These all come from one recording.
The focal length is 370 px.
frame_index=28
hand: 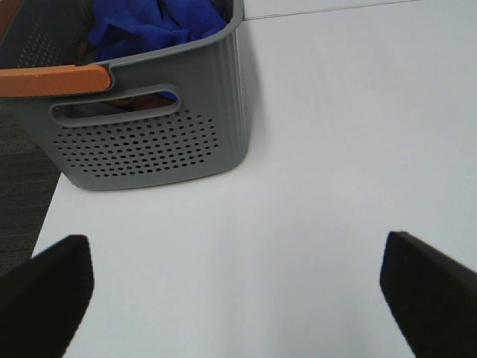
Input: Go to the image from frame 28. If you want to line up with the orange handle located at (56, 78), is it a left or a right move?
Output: left
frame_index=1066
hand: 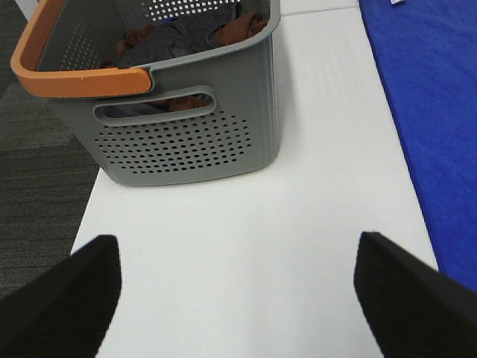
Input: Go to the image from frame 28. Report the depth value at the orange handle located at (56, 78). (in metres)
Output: 0.306 m
